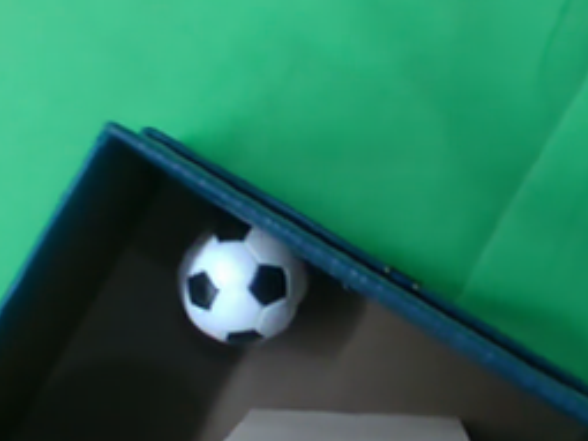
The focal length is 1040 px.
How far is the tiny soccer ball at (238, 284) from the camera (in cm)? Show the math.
True span ≈ 3.1 cm
Edges: (186, 258), (293, 312)
Apparent span = √((293 − 186)² + (312 − 258)²) = 120 px
Distance = focal length × true span ÷ apparent span = 1040 × 3.1 ÷ 120 = 26.9 cm
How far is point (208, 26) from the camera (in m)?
0.306
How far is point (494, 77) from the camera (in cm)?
30.5
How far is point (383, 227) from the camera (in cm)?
30.5
